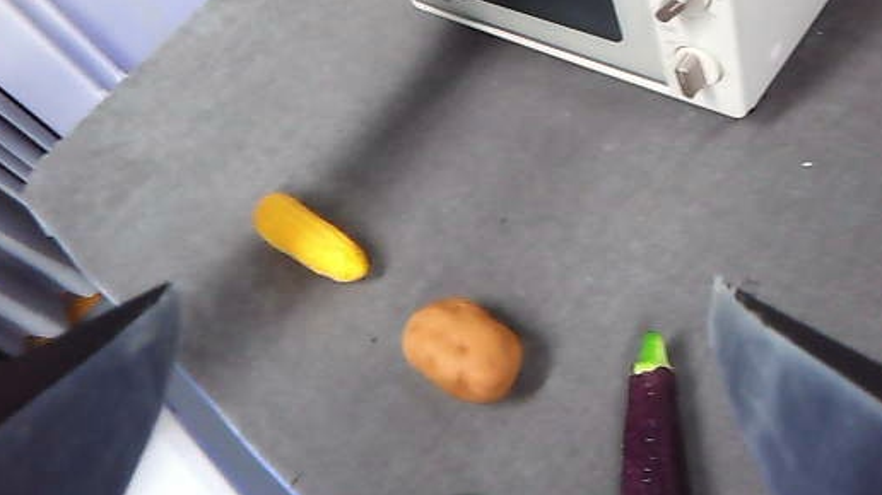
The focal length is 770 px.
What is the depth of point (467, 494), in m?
0.52
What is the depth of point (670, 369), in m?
0.50
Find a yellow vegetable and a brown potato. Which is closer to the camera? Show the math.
Yellow vegetable: pixel (289, 226), depth ≈ 66.5 cm
Brown potato: pixel (464, 349), depth ≈ 52.1 cm
Compare the depths: 52.1 < 66.5
Closer: brown potato
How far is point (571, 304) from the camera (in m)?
0.57
